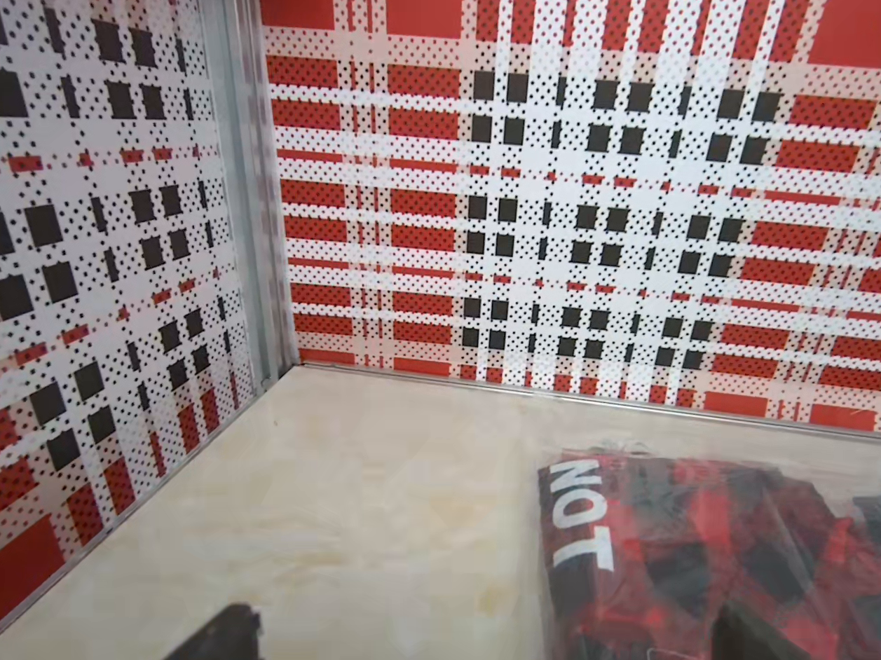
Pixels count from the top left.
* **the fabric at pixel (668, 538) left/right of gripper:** right
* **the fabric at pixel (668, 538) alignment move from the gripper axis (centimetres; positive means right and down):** [11.1, 12.4]
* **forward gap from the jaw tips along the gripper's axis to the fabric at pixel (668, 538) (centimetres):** 14.0
